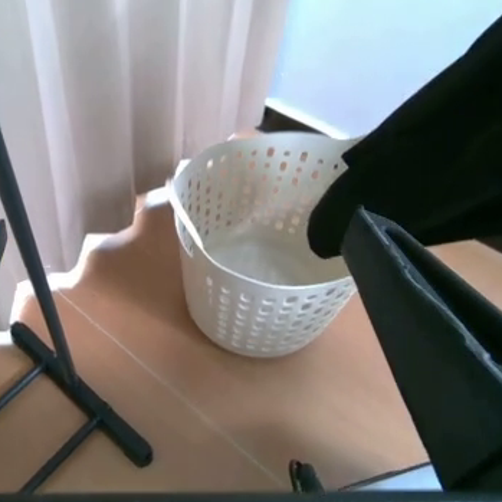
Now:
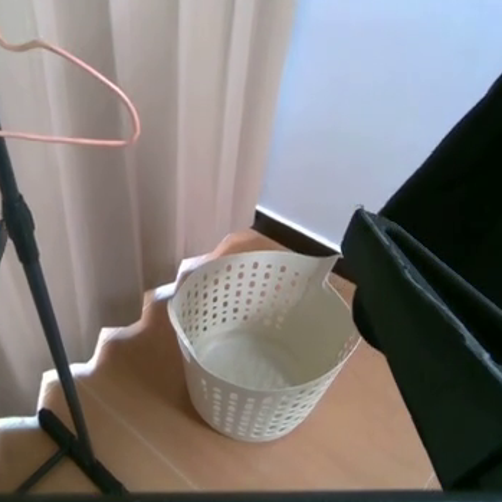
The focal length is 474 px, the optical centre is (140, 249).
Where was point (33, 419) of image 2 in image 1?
[5, 333]
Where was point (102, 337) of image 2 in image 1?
[87, 245]
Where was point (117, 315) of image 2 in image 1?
[104, 219]
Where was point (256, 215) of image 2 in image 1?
[266, 112]
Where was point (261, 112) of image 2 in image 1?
out of view
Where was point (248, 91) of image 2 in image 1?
out of view
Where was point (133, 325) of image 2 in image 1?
[122, 232]
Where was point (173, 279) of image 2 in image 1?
[169, 180]
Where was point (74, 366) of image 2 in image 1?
[52, 276]
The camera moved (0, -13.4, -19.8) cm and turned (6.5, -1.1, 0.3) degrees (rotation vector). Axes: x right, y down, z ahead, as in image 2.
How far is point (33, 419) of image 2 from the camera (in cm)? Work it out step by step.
Same point in image 1: (5, 333)
Lens distortion: small
Corrected for the turn = (5, 333) rotated by (-6.5, 1.1, -0.3) degrees = (12, 390)
Shift in y = 390 − 419 = -29 px
Pixels from centre = 390 − 249 = 141 px
Depth = (focal length × move down − pixels from centre × move ahead) / shift = (474 × (-13.4) − 141 × (-19.8)) / (-29) = (-6351.6 − (-2791.8)) / (-29) = -3559.8 / (-29) = 122.8 cm
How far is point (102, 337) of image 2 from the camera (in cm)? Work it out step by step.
Same point in image 1: (87, 245)
Lens distortion: small
Corrected for the turn = (87, 245) rotated by (-6.5, 1.1, -0.3) degrees = (96, 299)
Shift in y = 299 − 337 = -38 px
Pixels from centre = 299 − 249 = 50 px
Depth = (focal length × move down − pixels from centre × move ahead) / shift = (474 × (-13.4) − 50 × (-19.8)) / (-38) = (-6351.6 − (-990)) / (-38) = -5361.6 / (-38) = 141.1 cm
